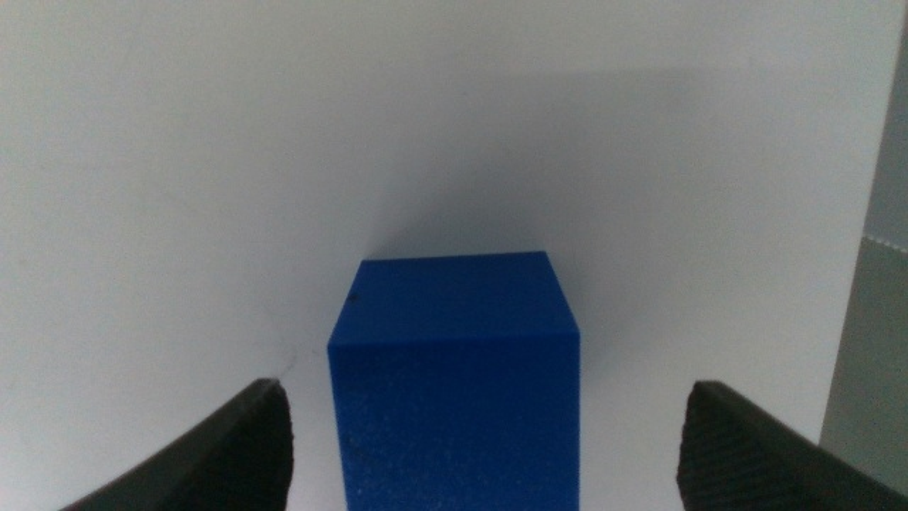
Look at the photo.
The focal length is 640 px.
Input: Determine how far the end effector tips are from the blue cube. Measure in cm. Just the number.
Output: 2.0
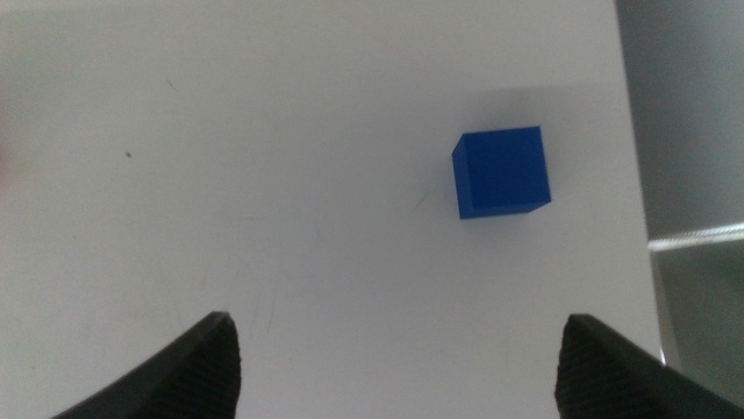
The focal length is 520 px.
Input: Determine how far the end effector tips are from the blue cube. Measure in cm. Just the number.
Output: 22.5
